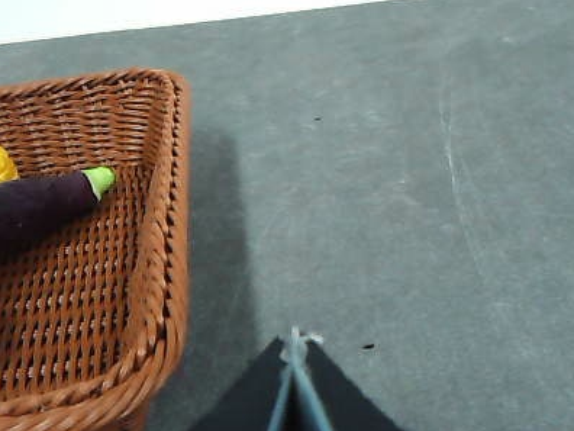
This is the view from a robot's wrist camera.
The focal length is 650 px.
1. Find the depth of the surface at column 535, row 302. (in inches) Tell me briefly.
Maybe 12.0 inches.
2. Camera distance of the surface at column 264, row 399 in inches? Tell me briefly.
Its depth is about 3.9 inches.
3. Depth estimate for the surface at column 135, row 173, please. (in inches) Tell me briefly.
Its depth is about 16.4 inches.
